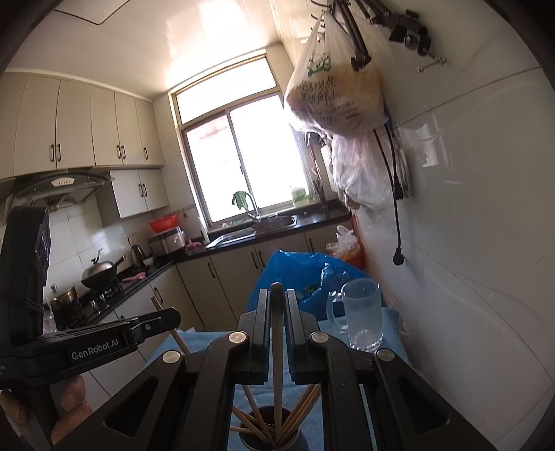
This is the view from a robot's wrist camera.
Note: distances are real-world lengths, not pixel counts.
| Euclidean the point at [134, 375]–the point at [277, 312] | 140 cm. |
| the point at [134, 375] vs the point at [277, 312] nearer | The point at [277, 312]. |
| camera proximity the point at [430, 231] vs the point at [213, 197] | The point at [430, 231]. |
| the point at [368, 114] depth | 36 cm. |
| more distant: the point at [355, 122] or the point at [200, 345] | The point at [200, 345]. |
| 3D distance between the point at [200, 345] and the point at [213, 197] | 182 cm. |
